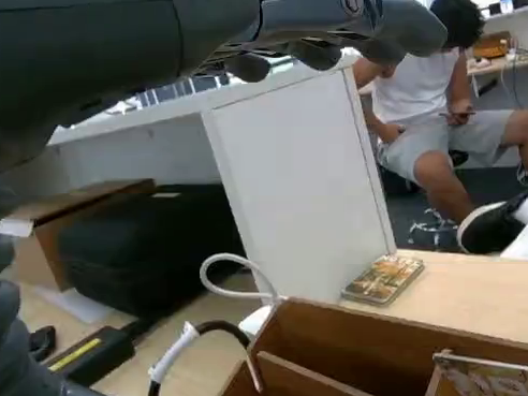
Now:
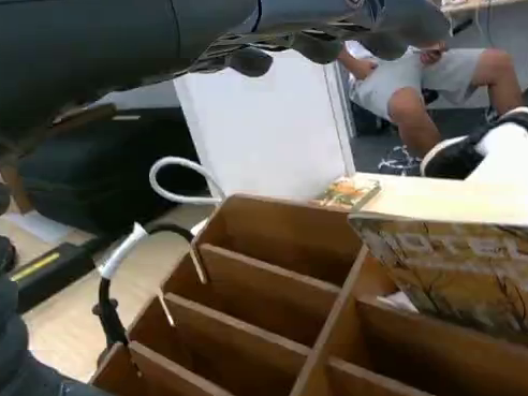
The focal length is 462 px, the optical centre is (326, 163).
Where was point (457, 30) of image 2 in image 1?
[482, 91]
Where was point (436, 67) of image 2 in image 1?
[463, 129]
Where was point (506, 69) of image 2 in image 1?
out of view
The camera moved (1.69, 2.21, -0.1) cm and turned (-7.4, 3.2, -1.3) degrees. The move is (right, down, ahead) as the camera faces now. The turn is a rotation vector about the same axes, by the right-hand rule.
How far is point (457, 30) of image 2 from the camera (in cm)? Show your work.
Match in image 1: (482, 91)
Lens distortion: small
Without the rotation = (482, 91) rotated by (7.4, -3.2, 1.3) degrees = (460, 33)
Shift in x = 460 − 457 = 3 px, too small to triangulate
Depth ≈ 224.6 cm
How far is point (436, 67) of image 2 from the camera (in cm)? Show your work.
Match in image 1: (463, 129)
Lens distortion: small
Without the rotation = (463, 129) rotated by (7.4, -3.2, 1.3) degrees = (439, 72)
Shift in y = 72 − 67 = 5 px, too small to triangulate
Depth ≈ 181.5 cm
